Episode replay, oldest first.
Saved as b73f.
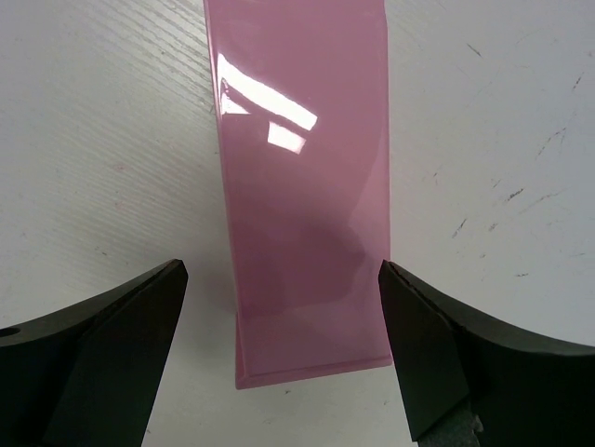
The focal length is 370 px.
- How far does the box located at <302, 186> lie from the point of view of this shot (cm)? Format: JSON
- {"value_cm": 15.0}
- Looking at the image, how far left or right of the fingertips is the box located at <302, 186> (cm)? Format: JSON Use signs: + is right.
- {"right_cm": 0.8}
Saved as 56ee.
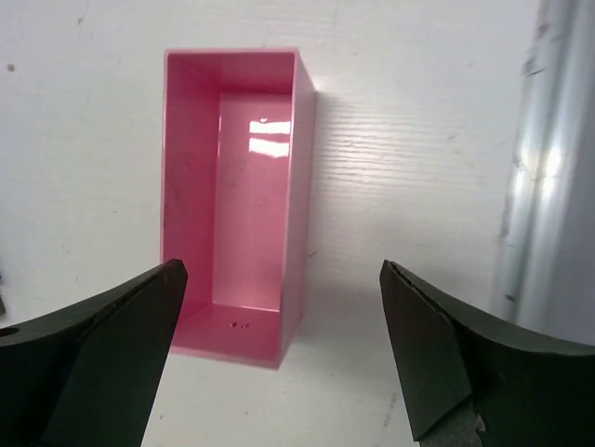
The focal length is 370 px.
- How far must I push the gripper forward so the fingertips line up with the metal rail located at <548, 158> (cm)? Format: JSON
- {"value_cm": 10.0}
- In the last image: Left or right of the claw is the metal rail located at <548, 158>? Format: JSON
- {"value": "right"}
